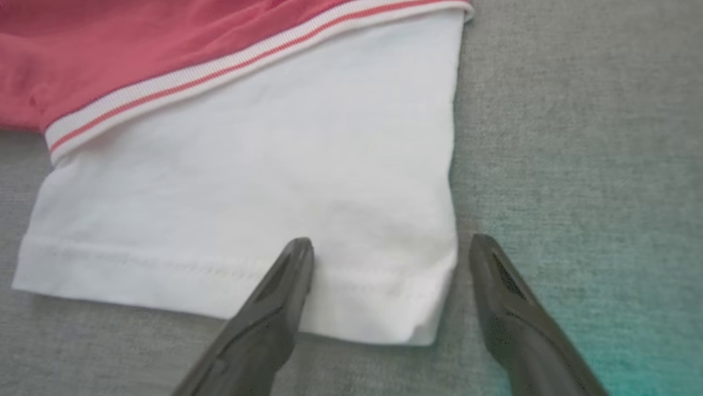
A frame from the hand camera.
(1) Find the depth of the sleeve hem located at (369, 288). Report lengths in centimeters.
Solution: 10.0 cm
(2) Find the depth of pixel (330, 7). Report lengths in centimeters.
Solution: 16.1 cm
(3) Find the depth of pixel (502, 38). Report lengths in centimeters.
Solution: 14.1 cm
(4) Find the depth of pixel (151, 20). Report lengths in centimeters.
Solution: 19.4 cm
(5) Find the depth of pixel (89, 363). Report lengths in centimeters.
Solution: 11.1 cm
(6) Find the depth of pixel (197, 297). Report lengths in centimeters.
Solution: 11.1 cm
